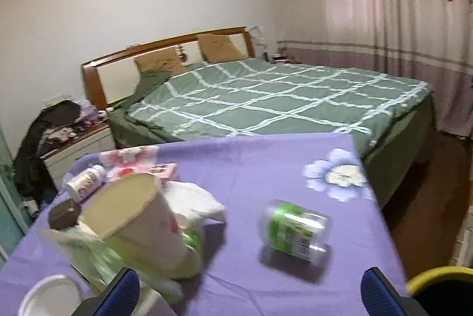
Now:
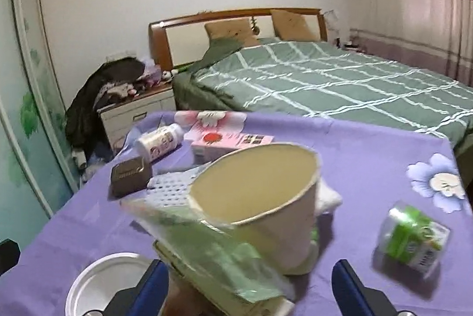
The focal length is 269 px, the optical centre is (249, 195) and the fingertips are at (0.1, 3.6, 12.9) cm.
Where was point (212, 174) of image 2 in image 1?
[98, 204]
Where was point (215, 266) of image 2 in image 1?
[96, 270]
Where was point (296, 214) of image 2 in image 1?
[148, 224]
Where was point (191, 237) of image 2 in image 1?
[83, 253]
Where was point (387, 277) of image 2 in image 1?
[275, 269]
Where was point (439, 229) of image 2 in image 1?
[312, 218]
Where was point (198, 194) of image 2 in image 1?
[89, 220]
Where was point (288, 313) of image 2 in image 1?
[154, 302]
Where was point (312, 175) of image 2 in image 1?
[149, 192]
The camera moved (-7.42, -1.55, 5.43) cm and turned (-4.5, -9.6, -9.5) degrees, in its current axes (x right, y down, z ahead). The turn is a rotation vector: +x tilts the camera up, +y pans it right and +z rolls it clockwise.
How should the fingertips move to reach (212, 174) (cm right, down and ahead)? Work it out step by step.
Match in image 1: (98, 204)
Lens distortion: too large to triangulate
Depth ~ 17.5 cm
Right of the camera = (x - centre x) * depth / focal length = (212 - 249) * 17.5 / 269 = -2.4 cm
Down from the camera = (y - centre y) * depth / focal length = (174 - 195) * 17.5 / 269 = -1.4 cm
From the fingertips = (right, down, depth) - fingertips = (-2.4, -1.4, 17.5) - (0.1, 3.6, 12.9) = (-2.5, -5.0, 4.6) cm
Between the fingers? no
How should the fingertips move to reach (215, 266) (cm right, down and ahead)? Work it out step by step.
Match in image 1: (96, 270)
Lens distortion: too large to triangulate
Depth ~ 13.8 cm
Right of the camera = (x - centre x) * depth / focal length = (215 - 249) * 13.8 / 269 = -1.7 cm
Down from the camera = (y - centre y) * depth / focal length = (266 - 195) * 13.8 / 269 = 3.6 cm
From the fingertips = (right, down, depth) - fingertips = (-1.7, 3.6, 13.8) - (0.1, 3.6, 12.9) = (-1.8, 0.0, 0.9) cm
Between the fingers? maybe
